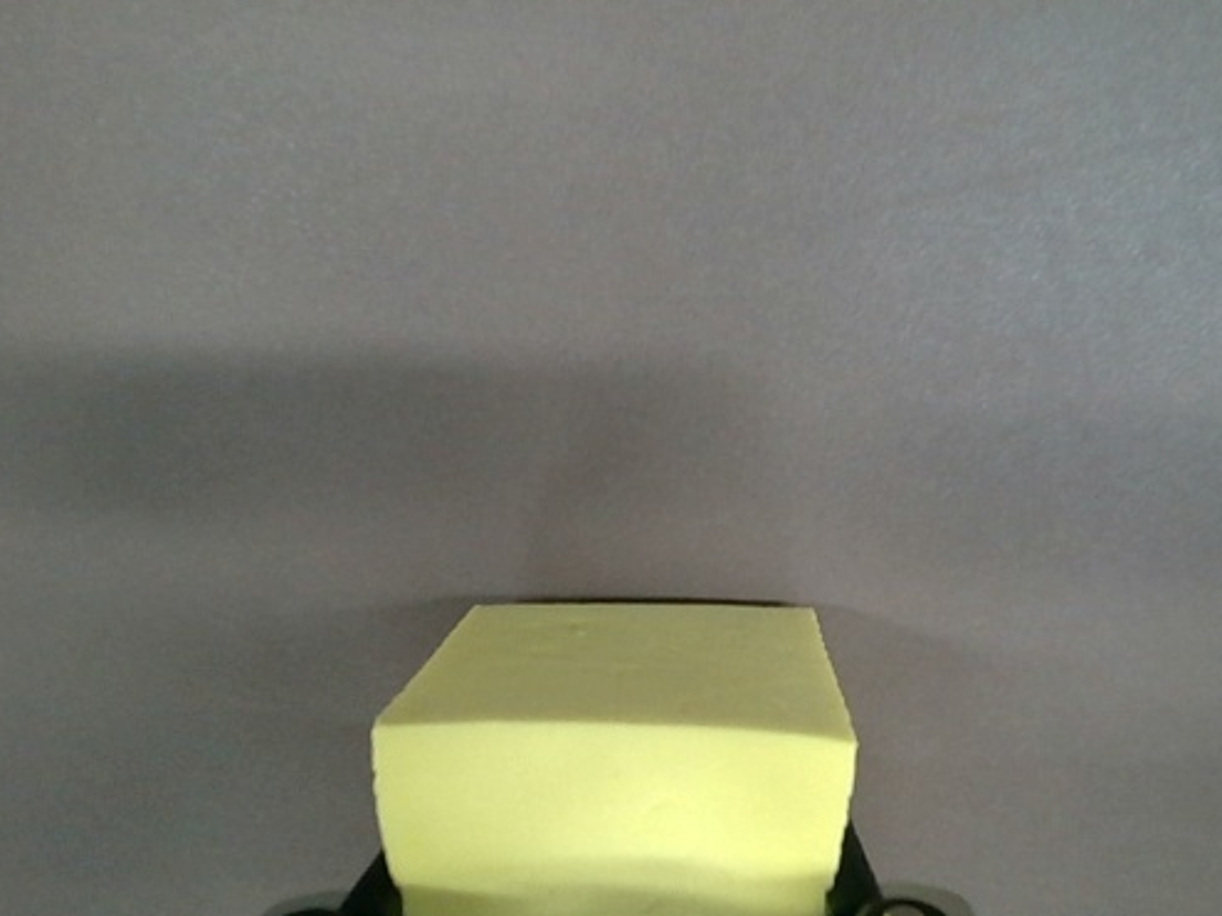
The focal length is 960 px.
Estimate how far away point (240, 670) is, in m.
0.190
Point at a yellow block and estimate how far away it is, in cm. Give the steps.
Pixel: (613, 781)
Edge pixels: (383, 838), (840, 838)
Size in the image = 840 - 383 = 457 px
Real size ≈ 5.8 cm
Depth = focal length * real size / size in the image = 960 * 5.8 / 457 = 12.2 cm
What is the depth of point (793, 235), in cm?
17.4
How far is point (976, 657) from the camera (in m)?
0.184
